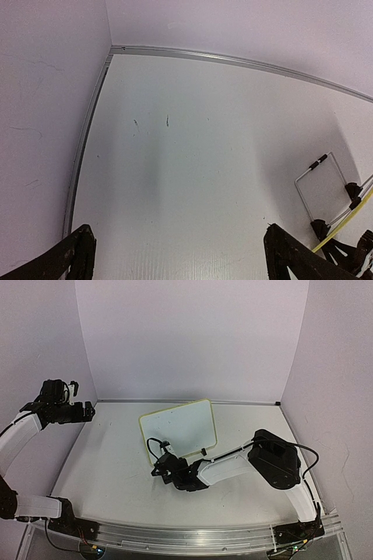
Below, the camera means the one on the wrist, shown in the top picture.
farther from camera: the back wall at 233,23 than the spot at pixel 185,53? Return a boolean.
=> False
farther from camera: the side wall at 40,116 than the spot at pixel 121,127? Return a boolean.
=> False
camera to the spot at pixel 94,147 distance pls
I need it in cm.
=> 35 centimeters.
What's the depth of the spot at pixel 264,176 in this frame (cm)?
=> 36 centimeters.
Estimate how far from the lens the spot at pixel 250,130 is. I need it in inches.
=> 16 inches.
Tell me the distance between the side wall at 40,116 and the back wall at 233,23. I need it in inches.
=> 18 inches.
